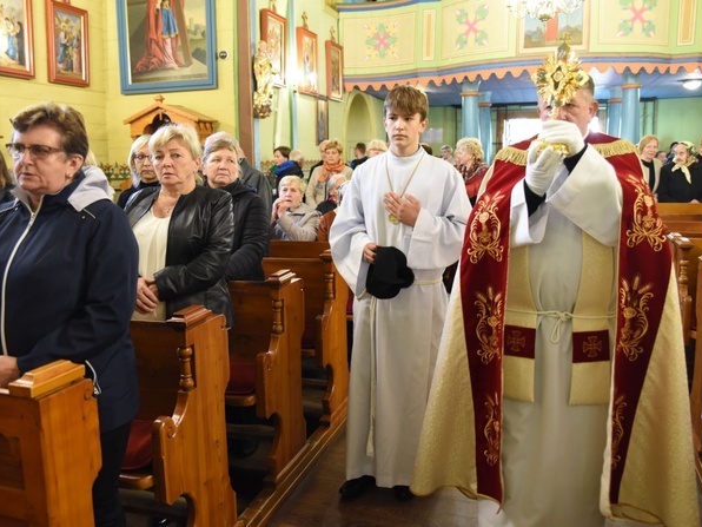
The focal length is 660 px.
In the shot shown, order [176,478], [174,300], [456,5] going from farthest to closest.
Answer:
[456,5], [174,300], [176,478]

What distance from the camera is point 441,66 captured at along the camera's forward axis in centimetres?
1310

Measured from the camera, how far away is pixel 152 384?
2525 mm

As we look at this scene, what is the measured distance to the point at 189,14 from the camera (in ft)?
27.8

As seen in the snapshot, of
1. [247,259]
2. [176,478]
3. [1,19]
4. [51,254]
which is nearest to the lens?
[51,254]

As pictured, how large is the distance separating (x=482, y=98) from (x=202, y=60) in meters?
8.67

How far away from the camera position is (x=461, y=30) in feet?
41.8

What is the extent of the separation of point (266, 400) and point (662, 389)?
161 centimetres

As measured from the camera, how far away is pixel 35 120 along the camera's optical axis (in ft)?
6.23

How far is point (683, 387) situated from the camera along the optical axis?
86.8 inches

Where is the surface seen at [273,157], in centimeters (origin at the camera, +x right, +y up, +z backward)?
(-115, 158, -976)

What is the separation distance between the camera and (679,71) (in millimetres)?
12947

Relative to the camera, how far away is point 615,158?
2209 millimetres

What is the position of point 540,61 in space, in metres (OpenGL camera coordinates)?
(3.43, 3.66, -11.99)

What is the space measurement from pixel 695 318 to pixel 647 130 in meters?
16.4

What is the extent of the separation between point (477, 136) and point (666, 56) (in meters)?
3.76

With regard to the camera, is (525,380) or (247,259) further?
(247,259)

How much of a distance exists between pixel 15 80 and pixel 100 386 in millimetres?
6775

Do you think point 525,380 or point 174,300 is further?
point 174,300

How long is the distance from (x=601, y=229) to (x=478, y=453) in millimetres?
888

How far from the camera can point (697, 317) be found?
3511 millimetres

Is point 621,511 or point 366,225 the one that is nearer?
point 621,511

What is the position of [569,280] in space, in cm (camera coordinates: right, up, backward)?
(72, -5, -219)
